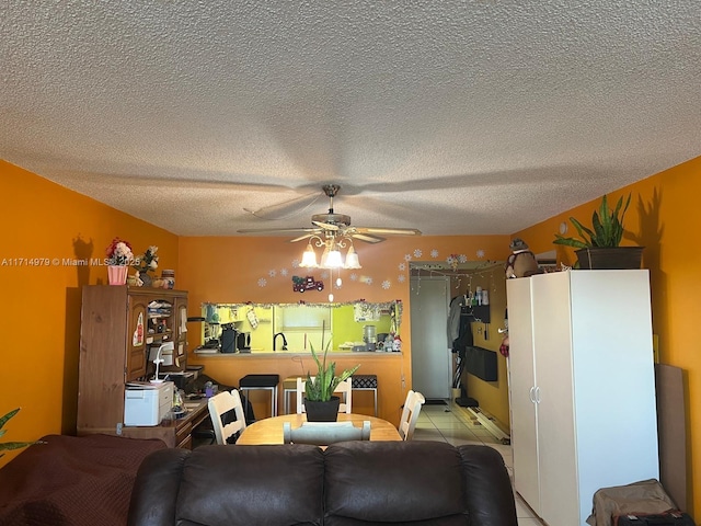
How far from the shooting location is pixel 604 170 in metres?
2.93

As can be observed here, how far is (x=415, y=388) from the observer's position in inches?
297

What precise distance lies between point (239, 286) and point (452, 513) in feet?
14.1

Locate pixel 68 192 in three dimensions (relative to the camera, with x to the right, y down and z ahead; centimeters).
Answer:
(-204, -51, 329)

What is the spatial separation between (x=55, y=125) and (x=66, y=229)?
4.52ft

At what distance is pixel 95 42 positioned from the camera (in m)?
1.47

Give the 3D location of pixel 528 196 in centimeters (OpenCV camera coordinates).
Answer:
(142, -53, 364)

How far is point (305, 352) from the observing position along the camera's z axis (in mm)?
5598

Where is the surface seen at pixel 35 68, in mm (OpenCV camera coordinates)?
(-1126, -695, 1629)

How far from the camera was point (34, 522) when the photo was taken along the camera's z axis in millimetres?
2176

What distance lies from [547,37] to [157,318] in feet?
12.8

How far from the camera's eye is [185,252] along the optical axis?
5645mm

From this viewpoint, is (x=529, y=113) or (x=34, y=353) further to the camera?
(x=34, y=353)

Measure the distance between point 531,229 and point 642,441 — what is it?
8.82 ft

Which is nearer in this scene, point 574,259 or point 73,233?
point 73,233

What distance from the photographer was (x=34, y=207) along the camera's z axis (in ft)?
9.62

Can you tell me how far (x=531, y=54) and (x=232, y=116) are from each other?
1.26 m

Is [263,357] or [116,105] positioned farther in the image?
[263,357]

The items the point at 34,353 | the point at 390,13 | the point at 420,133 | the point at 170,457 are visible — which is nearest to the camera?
the point at 390,13

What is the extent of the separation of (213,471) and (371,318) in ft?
14.0

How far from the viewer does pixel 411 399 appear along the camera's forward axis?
3289 mm

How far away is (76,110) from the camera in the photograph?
197 cm

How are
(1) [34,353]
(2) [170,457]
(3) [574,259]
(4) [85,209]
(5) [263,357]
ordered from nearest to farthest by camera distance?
(2) [170,457] < (1) [34,353] < (4) [85,209] < (3) [574,259] < (5) [263,357]
